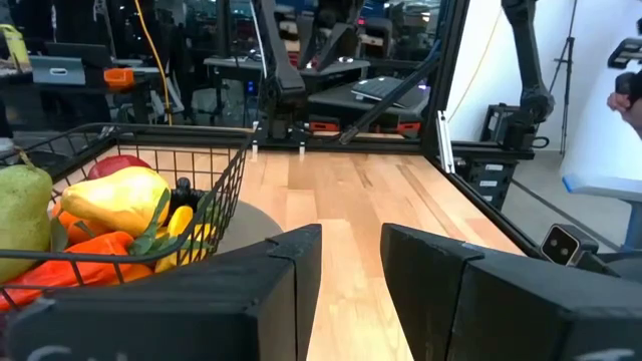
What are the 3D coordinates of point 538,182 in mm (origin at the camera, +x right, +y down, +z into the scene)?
(2000, -16, 3004)

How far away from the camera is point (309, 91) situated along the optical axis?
1060 mm

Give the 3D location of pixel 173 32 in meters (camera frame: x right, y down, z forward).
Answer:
(-1.169, -1.172, 2.497)

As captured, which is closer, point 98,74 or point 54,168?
point 54,168

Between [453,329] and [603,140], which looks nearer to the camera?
[453,329]

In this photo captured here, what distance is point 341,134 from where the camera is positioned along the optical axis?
784 millimetres

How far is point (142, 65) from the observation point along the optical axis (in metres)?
2.07

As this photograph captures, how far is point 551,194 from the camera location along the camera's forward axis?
9.120ft

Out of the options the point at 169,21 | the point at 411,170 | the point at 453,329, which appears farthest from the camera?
the point at 169,21

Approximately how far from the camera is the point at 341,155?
767mm

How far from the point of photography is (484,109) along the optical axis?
3.22 meters

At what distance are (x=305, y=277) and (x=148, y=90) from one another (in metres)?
2.28

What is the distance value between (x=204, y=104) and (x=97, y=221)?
284.3cm

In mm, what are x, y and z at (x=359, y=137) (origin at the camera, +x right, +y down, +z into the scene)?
(93, -119, 843)

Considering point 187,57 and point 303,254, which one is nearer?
point 303,254

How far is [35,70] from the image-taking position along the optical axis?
1.52m

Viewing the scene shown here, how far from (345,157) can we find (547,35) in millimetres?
3250

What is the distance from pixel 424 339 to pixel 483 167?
0.87m

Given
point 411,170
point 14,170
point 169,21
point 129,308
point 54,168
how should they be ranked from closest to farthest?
1. point 129,308
2. point 14,170
3. point 54,168
4. point 411,170
5. point 169,21

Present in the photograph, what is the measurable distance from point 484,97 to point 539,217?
134.0 cm

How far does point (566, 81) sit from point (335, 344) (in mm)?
3724

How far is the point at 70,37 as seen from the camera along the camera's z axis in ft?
7.10

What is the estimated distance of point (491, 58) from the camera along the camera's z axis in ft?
9.92
